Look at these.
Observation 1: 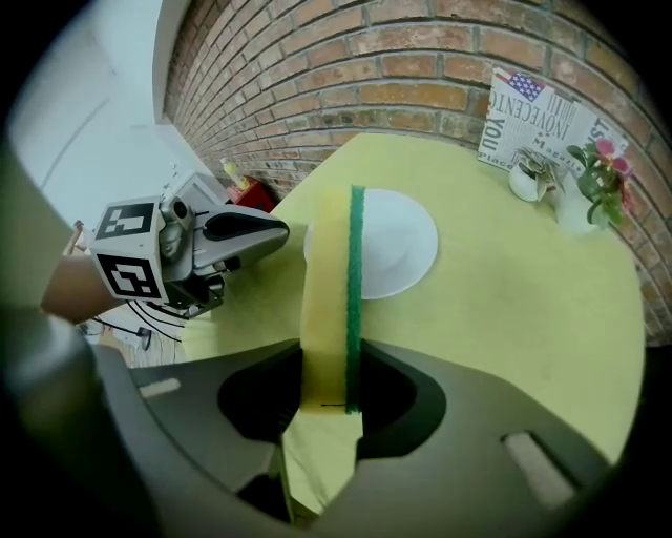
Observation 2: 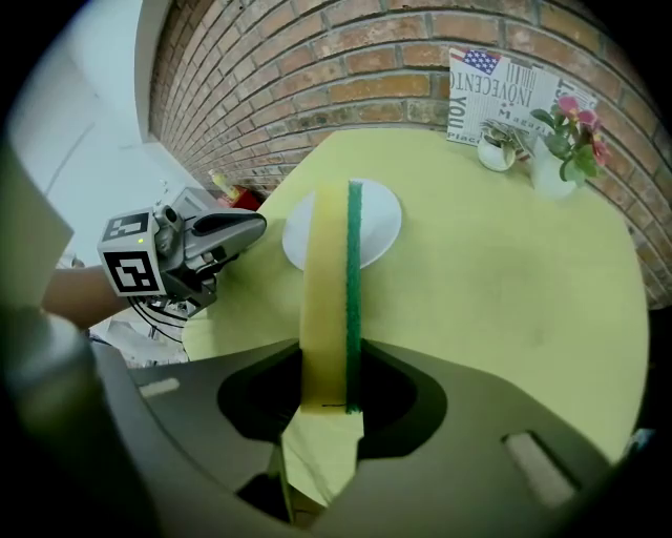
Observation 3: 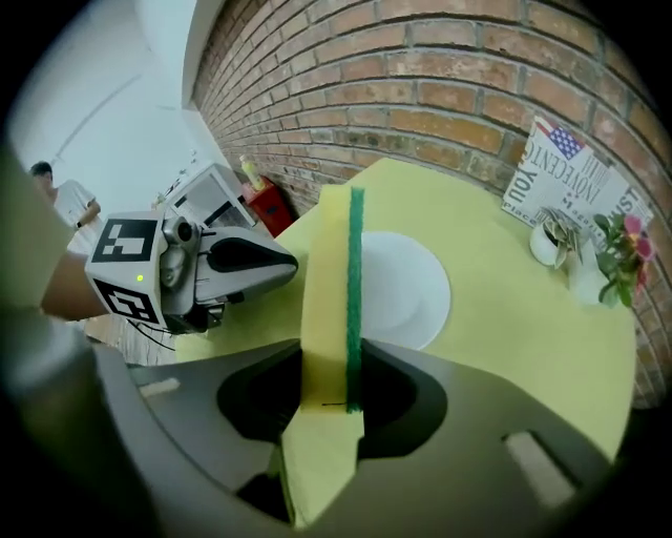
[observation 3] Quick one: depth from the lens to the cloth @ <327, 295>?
about 95 mm

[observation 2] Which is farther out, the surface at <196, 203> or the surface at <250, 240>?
the surface at <196, 203>

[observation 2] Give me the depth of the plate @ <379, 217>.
about 182 mm

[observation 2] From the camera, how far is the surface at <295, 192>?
about 272 mm

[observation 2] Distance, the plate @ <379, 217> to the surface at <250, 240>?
about 160 mm

